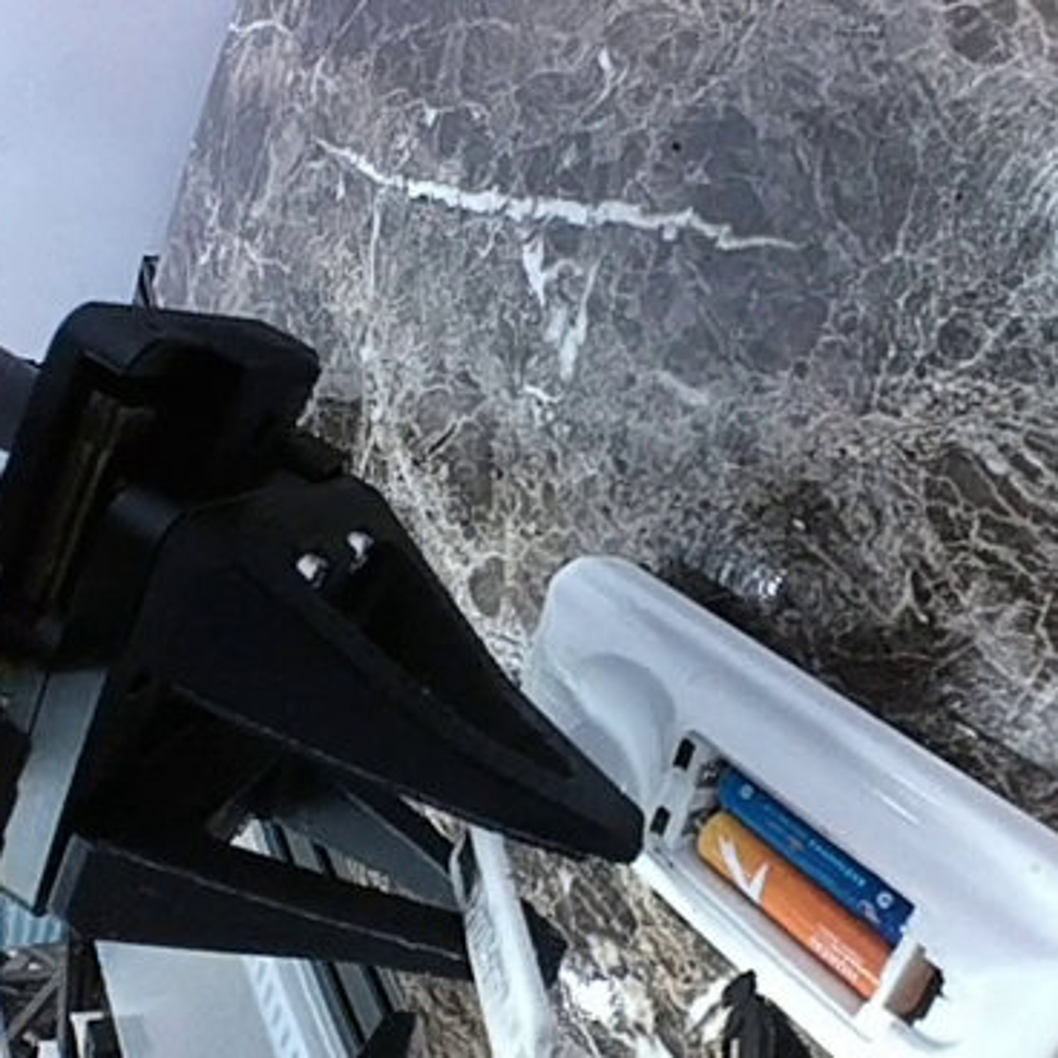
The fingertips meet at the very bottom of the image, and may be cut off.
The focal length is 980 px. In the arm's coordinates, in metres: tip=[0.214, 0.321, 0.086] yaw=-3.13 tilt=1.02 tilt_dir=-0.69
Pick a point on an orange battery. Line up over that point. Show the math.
Orange battery: pixel (838, 938)
Where the gripper would land: (580, 1052)
Error right in the picture: about -0.010 m (measured parallel to the ground, though from here the point appears right of the landing spot)
Error up in the picture: about 0.000 m
Picture right, in the arm's axes = (cos(yaw), sin(yaw)) = (cos(-3.13), sin(-3.13)) = (-1.000, -0.012)
Picture up, in the arm's axes = (-sin(yaw), cos(yaw)) = (0.012, -1.000)
Move = error right * picture right + error up * picture up = -0.010 * (-1.000, -0.012) + 0.000 * (0.012, -1.000) = (0.010, 0.000) m
New position = tip + move = (0.214, 0.321) + (0.010, 0.000) = (0.224, 0.321) m
Length of the move = sqrt(0.010^2 + 0.000^2) = 0.010 m
Lined up already (within 0.02 m)? 0.010 < 0.02, so yes
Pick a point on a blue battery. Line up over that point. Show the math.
Blue battery: pixel (760, 812)
Where the gripper would land: (580, 1052)
Error right in the picture: about -0.025 m (measured parallel to the ground, though from here the point appears right of the landing spot)
Error up in the picture: about 0.018 m
Picture right, in the arm's axes = (cos(yaw), sin(yaw)) = (cos(-3.13), sin(-3.13)) = (-1.000, -0.012)
Picture up, in the arm's axes = (-sin(yaw), cos(yaw)) = (0.012, -1.000)
Move = error right * picture right + error up * picture up = -0.025 * (-1.000, -0.012) + 0.018 * (0.012, -1.000) = (0.025, -0.018) m
New position = tip + move = (0.214, 0.321) + (0.025, -0.018) = (0.239, 0.303) m
Length of the move = sqrt(0.025^2 + (-0.018)^2) = 0.031 m
Lined up already (within 0.02 m)? 0.031 >= 0.02, so no
